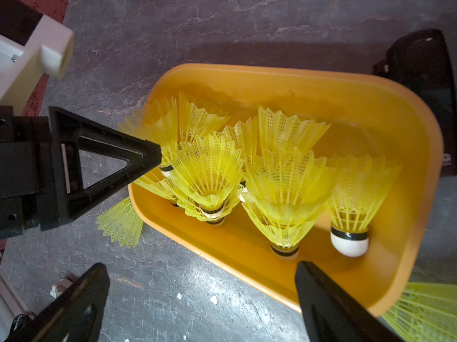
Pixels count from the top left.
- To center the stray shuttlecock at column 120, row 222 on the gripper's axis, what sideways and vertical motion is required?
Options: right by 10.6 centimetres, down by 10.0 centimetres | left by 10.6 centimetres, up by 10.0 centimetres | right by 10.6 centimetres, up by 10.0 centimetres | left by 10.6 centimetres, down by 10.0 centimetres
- left by 10.6 centimetres, down by 10.0 centimetres
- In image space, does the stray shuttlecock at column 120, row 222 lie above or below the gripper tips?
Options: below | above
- above
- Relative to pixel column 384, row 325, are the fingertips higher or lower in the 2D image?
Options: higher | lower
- higher
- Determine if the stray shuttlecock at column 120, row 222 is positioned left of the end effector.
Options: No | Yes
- Yes
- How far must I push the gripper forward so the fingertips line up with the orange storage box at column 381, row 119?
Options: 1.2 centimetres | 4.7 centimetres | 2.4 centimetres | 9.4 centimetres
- 9.4 centimetres
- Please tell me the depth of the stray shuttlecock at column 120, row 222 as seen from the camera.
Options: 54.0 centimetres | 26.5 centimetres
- 26.5 centimetres
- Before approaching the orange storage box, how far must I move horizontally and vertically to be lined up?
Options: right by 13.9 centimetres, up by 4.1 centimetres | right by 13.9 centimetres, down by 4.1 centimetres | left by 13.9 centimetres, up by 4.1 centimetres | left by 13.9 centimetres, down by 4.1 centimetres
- right by 13.9 centimetres, up by 4.1 centimetres
